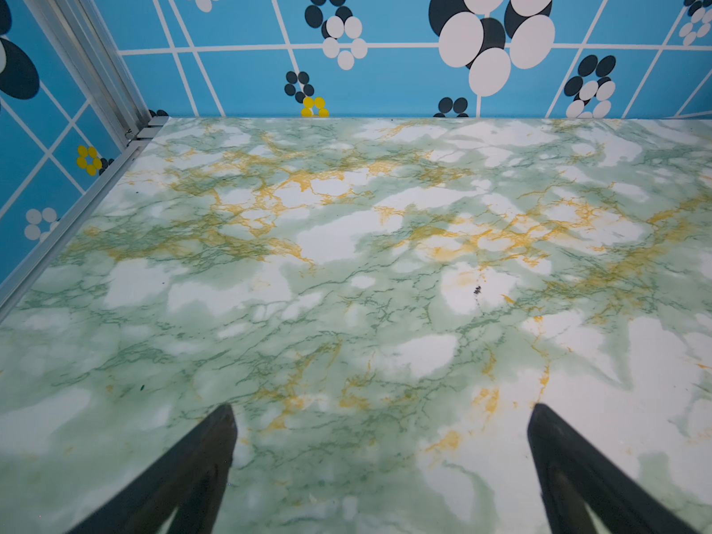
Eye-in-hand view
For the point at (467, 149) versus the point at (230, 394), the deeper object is the point at (467, 149).
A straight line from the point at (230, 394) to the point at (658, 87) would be 61.9 cm long.
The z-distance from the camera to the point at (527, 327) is 19.7 cm.
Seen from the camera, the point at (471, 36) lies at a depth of 34.5 cm.
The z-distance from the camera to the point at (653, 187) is 28.0 cm.
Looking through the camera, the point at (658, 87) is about 37.7 cm away.
